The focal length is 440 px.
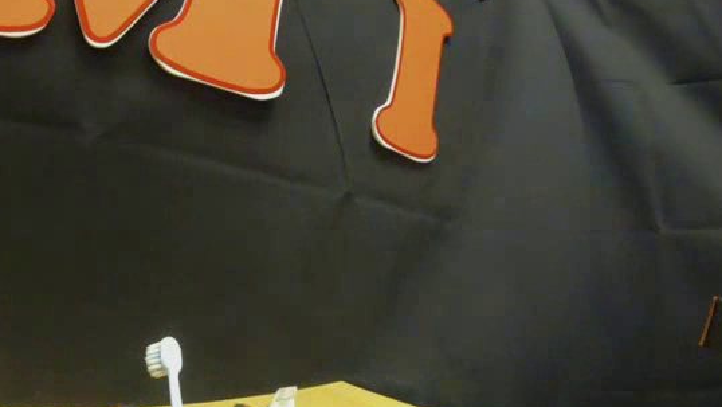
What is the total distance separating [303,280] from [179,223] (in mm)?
183

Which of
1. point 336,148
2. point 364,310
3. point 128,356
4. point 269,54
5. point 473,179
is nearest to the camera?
point 128,356

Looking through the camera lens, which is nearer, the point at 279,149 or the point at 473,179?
the point at 279,149

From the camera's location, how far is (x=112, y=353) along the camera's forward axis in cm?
33.3

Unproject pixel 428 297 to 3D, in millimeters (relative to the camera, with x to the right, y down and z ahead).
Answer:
(127, 178, 728)

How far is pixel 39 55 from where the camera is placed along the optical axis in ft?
0.87

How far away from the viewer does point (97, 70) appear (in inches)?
12.06

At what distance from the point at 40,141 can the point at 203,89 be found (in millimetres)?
171

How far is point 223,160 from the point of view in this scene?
0.41 m

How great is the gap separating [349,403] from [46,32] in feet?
1.91

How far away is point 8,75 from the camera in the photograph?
246 millimetres

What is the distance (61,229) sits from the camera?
29.3 cm

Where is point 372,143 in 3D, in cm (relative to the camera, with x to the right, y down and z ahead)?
(1.8, -9.1, 57.4)

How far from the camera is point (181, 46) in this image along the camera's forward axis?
36.6 cm

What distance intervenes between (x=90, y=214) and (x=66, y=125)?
0.09 m

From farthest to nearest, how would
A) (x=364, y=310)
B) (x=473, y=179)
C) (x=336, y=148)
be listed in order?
1. (x=473, y=179)
2. (x=364, y=310)
3. (x=336, y=148)

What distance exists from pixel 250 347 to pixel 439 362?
0.49 m

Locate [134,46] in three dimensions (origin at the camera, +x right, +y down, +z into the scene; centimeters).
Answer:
(-19.6, -17.3, 33.1)

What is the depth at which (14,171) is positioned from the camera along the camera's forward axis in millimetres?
259

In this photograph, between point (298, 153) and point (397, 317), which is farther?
point (397, 317)

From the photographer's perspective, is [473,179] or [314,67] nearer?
[314,67]

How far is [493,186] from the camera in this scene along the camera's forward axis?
86.4cm

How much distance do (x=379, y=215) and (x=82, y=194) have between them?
15.32 inches
